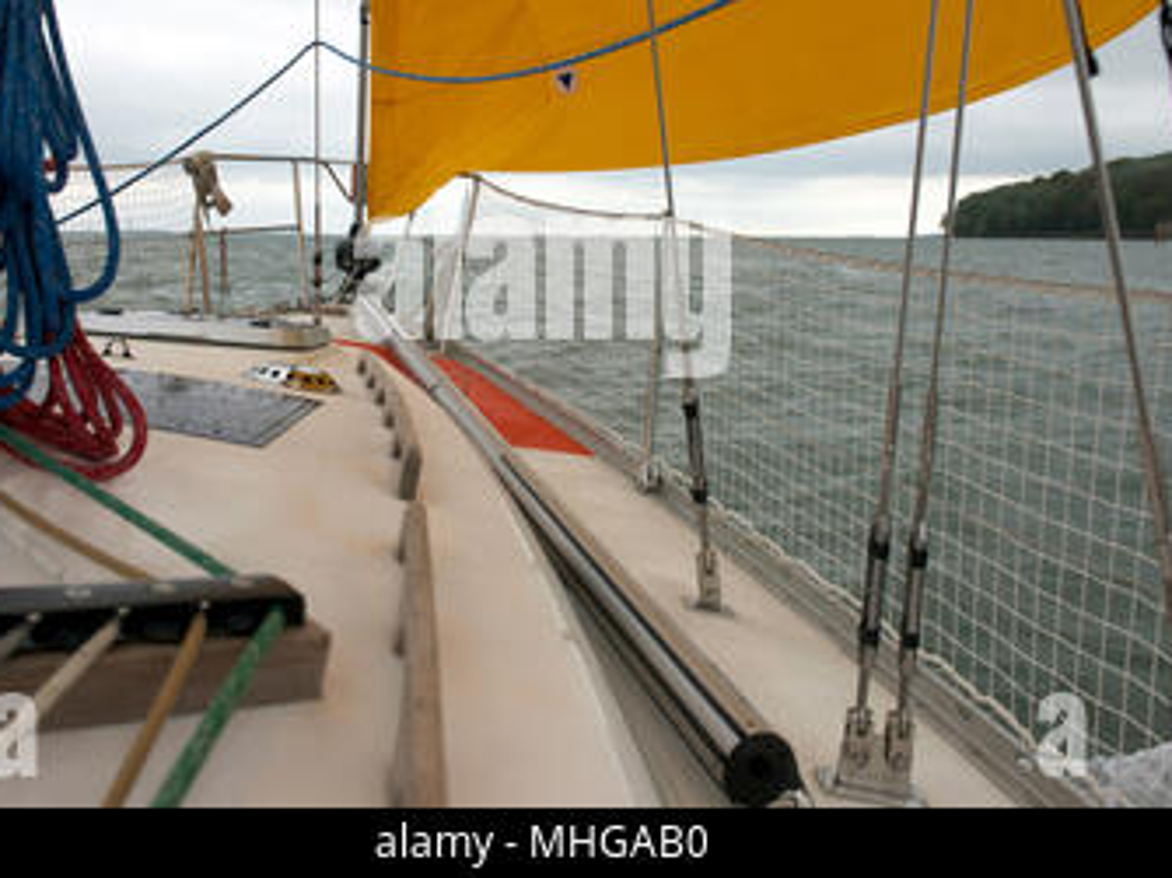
Prompt: what is distance of the deck hatch seen at x=218, y=411 to the camera
Answer in m. A rough figure will do. Format: JSON
Response: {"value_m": 2.4}

